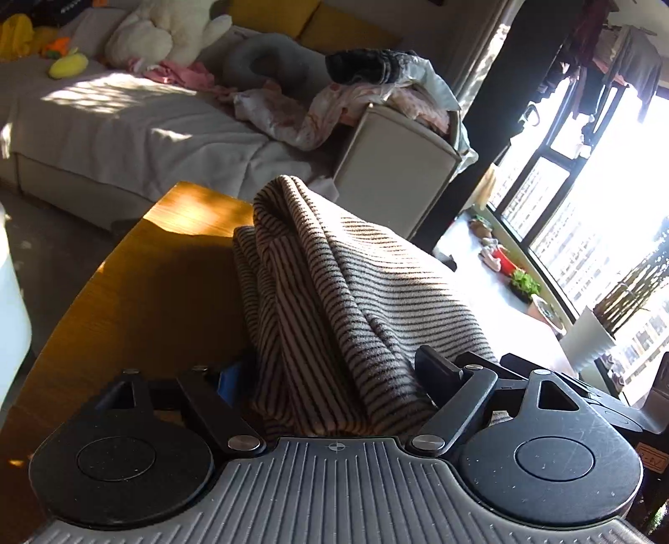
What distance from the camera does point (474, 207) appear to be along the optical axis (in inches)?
131.43

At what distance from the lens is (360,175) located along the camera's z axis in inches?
26.20

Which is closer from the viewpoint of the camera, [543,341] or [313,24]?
[543,341]

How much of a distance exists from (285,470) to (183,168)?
0.713m

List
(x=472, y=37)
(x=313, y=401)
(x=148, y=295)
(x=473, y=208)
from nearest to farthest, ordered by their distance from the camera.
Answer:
(x=313, y=401)
(x=148, y=295)
(x=472, y=37)
(x=473, y=208)

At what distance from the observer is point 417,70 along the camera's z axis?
1.849 feet

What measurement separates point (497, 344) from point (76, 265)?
0.976 m

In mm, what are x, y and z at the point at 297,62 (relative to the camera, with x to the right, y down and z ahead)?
(-135, -763, 929)

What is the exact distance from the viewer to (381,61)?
1.782 feet

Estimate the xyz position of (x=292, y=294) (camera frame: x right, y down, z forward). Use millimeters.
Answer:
(-19, 8, 137)

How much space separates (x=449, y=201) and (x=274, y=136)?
0.822 m

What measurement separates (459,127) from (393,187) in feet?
0.868

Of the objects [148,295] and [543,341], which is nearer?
[148,295]

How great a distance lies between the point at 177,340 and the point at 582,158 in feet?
10.321

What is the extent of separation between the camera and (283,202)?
7.31 inches

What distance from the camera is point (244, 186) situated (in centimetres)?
65.4

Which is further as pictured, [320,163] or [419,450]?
[320,163]

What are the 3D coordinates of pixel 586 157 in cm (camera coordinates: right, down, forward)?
(220.3, -102.8, 192.6)

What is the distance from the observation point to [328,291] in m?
0.131

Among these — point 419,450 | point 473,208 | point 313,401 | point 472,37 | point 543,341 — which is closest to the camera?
point 419,450

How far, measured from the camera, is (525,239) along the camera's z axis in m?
2.560

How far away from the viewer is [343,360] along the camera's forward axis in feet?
0.380

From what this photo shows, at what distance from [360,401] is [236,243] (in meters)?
0.166
